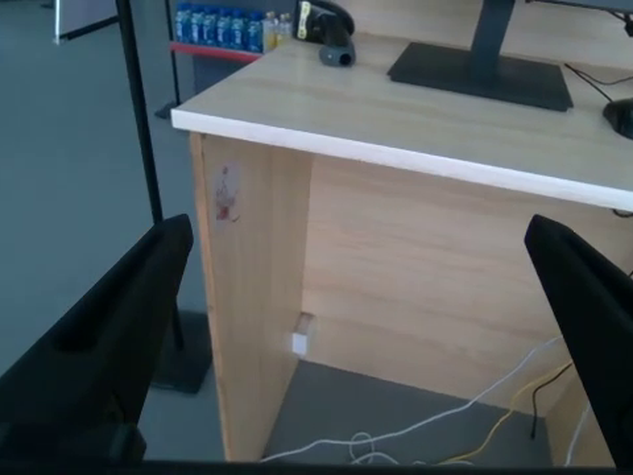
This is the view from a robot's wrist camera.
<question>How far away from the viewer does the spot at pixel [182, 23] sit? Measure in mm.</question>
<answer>1635 millimeters</answer>
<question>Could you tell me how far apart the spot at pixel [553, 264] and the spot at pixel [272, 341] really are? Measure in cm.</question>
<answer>85.9 centimeters</answer>
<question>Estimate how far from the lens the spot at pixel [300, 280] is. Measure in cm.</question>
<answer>107.5 centimeters</answer>
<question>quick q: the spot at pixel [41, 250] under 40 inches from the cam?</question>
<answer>nope</answer>
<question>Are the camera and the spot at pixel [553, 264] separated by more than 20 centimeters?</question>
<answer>nope</answer>
